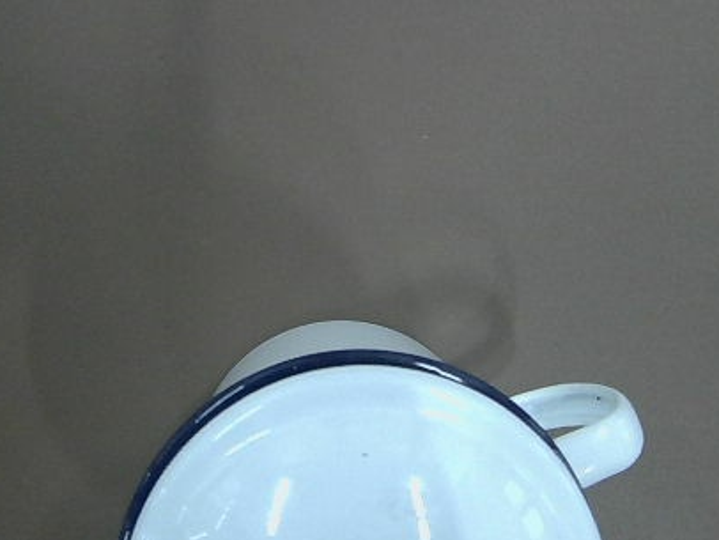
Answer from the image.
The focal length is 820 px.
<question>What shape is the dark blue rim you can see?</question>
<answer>Round, partly cut off</answer>
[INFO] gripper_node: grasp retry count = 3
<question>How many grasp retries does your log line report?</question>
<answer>The log line reports 3 grasp retries.</answer>
<question>Depth reading at point [236, 436]? I need it in m.</question>
<answer>0.176 m</answer>
<question>What's the camera-distance offset of point [691, 165] beyond the spot at pixel [371, 498]? I need it in m.</question>
<answer>0.115 m</answer>
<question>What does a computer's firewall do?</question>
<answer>Filters network traffic</answer>
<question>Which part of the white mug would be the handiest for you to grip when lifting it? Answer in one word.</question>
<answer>Handle</answer>
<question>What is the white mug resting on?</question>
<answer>The white mug is on a plain grey-brown surface.</answer>
